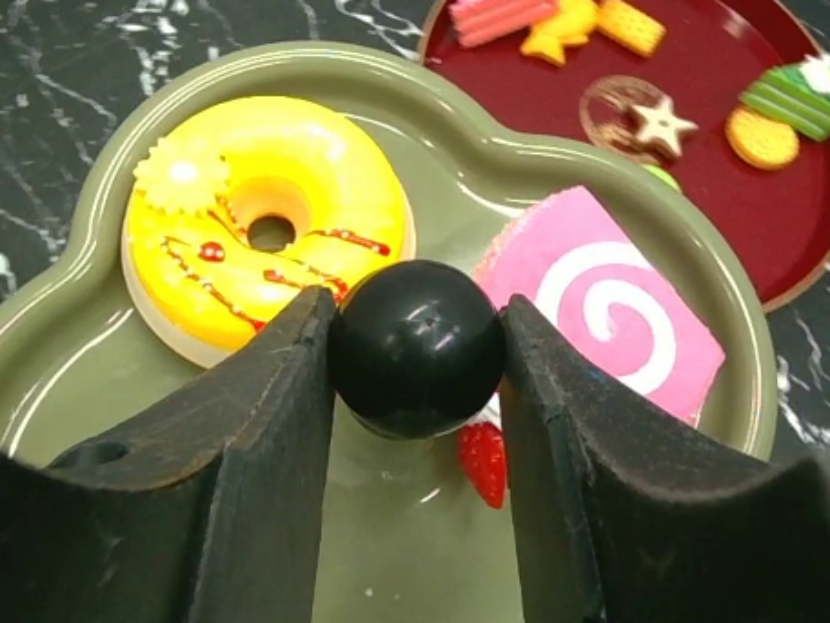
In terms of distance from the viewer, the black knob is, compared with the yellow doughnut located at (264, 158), closer.
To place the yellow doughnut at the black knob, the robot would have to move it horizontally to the right in the image.
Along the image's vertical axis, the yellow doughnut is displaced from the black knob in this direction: up.
